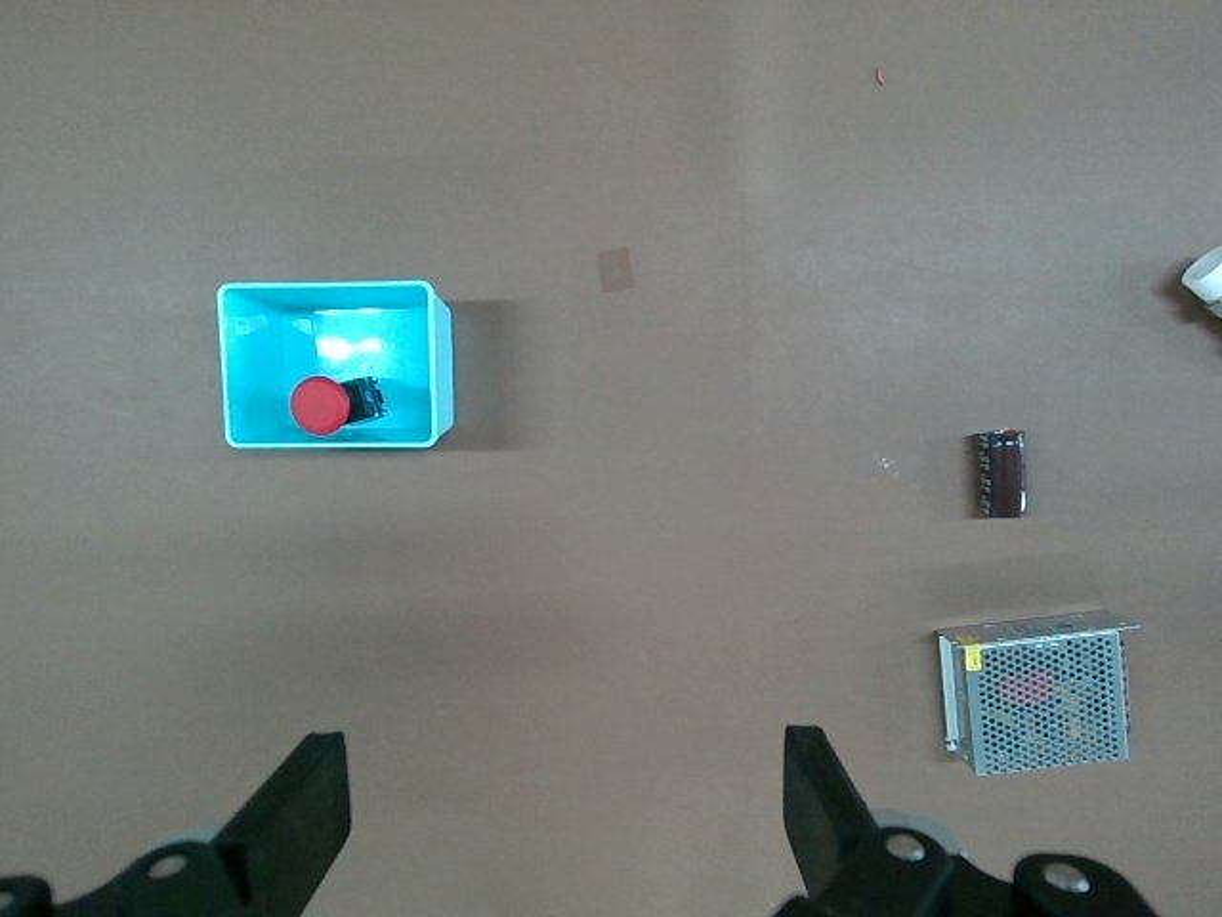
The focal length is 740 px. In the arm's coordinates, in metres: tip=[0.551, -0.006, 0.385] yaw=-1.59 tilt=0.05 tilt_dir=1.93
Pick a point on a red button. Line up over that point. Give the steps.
Red button: at (319, 405)
Going straight down, the gripper lands at: (630, 492)
Gap right in the image ~ -0.195 m
Gap up in the image ~ 0.071 m
Image right, in the arm's axes = (cos(yaw), sin(yaw)) = (cos(-1.59), sin(-1.59)) = (-0.019, -1.000)
Image up, in the arm's axes = (-sin(yaw), cos(yaw)) = (1.000, -0.019)
Move = gap right * image right + gap up * image up = -0.195 * (-0.019, -1.000) + 0.071 * (1.000, -0.019) = (0.075, 0.194) m
Target = tip + move = (0.551, -0.006) + (0.075, 0.194) = (0.626, 0.188) m
Distance to move = sqrt(0.075**2 + 0.194**2) = 0.208 m
Already lined up (within 0.02 m)? 0.208 >= 0.02, so no
